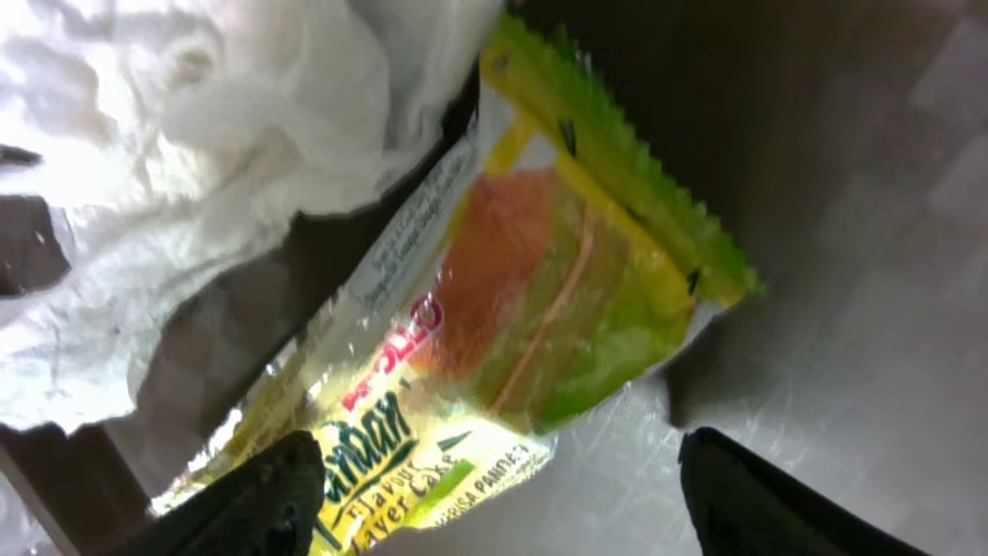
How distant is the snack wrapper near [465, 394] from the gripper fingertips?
Around 0.7 in to the snack wrapper near [465, 394].

